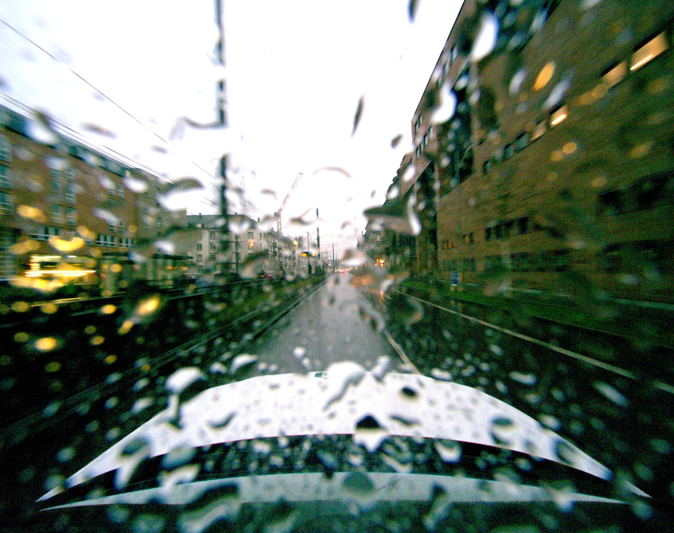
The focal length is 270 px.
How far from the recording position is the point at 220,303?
5.69m

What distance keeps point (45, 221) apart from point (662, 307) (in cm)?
4976

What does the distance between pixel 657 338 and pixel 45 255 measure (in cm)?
4895

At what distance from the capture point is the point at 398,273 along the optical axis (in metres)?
48.6

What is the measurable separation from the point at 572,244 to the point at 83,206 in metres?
50.7

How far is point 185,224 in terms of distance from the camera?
58502 mm

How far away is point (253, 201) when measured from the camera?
10101mm

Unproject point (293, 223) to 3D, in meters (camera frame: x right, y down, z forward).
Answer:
(-3.45, -3.30, 21.33)

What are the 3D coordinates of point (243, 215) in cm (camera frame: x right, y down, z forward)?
(-337, -178, 972)

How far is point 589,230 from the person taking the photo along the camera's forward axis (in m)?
10.9

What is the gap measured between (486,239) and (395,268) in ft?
107

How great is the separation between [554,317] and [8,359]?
10812mm

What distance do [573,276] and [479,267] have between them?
8086 millimetres

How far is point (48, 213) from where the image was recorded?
104 feet

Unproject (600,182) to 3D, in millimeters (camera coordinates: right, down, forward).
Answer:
(9811, -3102, 10338)

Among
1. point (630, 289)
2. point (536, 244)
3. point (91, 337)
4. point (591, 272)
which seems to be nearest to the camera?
point (91, 337)

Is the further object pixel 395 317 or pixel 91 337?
pixel 395 317

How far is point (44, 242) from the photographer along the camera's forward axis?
31.2 metres

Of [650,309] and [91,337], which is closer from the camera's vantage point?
[91,337]

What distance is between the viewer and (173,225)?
178 ft

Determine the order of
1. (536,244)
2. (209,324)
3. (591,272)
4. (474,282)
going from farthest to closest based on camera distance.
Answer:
1. (474,282)
2. (536,244)
3. (591,272)
4. (209,324)

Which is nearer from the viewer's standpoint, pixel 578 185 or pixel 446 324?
pixel 446 324

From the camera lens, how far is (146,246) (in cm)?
4648
